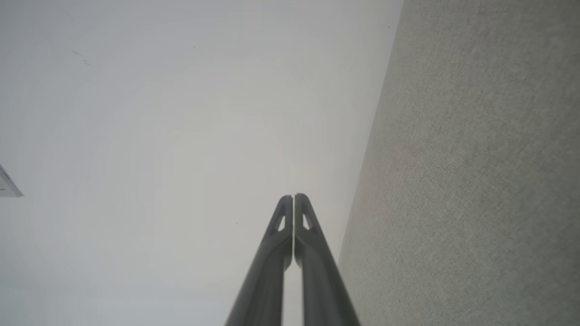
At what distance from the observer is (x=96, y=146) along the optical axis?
54.5cm

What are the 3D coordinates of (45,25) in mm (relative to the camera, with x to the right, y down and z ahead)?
(-496, -278, 419)

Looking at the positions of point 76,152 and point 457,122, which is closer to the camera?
point 457,122

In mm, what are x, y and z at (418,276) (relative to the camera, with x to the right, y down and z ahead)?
(131, 116, 222)

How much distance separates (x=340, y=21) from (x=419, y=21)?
279 millimetres

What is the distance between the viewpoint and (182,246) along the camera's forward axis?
0.706 m

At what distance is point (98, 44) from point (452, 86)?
2.038 feet

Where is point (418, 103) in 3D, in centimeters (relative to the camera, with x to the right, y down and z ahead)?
(14.0, -6.4, 24.1)

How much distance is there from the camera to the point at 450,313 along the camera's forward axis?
17.7cm

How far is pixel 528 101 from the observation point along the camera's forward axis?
12.2cm

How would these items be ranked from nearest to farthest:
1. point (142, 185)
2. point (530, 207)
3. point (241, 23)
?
point (530, 207) < point (241, 23) < point (142, 185)

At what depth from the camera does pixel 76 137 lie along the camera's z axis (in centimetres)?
53.0

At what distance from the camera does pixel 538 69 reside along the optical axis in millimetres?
117

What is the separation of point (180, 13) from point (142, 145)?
319mm

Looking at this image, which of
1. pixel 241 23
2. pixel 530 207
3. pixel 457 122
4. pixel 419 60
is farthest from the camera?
pixel 241 23

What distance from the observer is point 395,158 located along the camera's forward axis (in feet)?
0.944

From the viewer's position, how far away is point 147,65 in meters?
0.474

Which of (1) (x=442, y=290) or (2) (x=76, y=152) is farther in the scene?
(2) (x=76, y=152)

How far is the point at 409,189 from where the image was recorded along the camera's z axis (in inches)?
9.77

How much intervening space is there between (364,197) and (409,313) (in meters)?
0.198

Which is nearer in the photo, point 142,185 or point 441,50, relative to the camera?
point 441,50

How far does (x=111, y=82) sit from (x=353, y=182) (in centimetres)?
66.3

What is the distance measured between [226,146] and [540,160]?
54.0 centimetres
